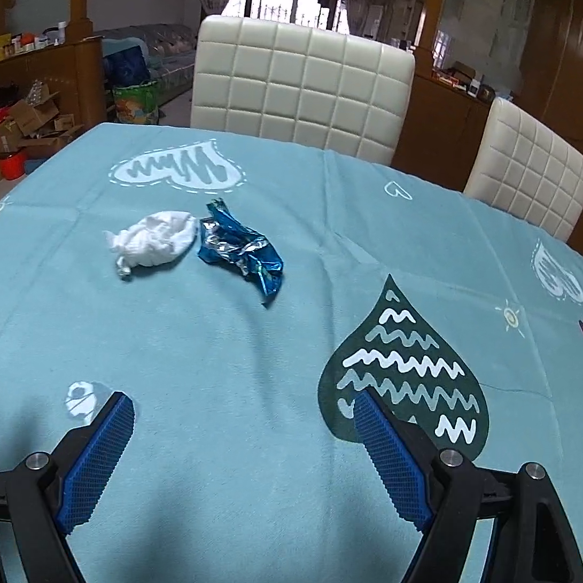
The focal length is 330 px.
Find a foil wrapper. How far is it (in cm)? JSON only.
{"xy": [241, 252], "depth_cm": 24.6}
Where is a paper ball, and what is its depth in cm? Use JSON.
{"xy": [153, 245], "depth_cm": 24.1}
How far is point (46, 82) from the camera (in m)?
1.515
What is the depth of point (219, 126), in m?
0.553
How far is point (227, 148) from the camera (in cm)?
42.1
